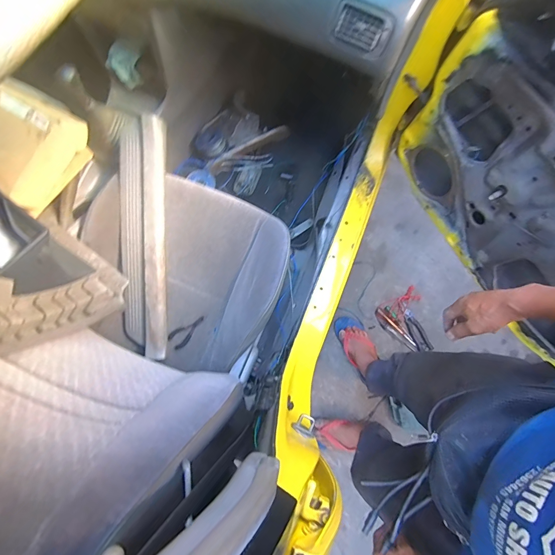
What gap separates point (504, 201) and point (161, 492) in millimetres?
875

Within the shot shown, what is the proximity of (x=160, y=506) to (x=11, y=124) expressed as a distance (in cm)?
81.9

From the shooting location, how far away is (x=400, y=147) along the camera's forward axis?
1.010 meters

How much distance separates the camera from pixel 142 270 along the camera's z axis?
83.3 centimetres

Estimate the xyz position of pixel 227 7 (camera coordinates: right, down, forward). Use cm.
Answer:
(-10.6, -56.7, 70.7)

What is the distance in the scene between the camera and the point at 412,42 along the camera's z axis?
76.4cm

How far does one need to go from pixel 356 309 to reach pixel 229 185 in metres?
0.647

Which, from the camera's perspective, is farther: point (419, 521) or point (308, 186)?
point (308, 186)

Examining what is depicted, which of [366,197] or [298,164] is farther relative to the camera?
[298,164]

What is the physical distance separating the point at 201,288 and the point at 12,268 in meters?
0.391

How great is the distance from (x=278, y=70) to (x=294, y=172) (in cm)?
31.9

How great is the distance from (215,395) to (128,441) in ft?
0.603

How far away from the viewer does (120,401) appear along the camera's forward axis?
57.0 centimetres

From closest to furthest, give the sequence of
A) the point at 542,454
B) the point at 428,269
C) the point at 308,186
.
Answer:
the point at 542,454
the point at 308,186
the point at 428,269

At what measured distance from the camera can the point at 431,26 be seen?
0.730 meters

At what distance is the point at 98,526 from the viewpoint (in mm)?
334

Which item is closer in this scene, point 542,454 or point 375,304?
point 542,454

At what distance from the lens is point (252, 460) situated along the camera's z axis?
40.9 cm

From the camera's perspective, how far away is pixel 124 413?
525 millimetres

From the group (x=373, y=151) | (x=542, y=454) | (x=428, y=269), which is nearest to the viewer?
(x=542, y=454)

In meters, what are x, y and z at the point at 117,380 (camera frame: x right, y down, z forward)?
(-0.301, 0.193, 0.634)

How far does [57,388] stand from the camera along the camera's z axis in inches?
21.71

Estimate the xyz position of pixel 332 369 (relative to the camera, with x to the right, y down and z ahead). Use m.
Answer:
(0.203, 0.335, 1.230)
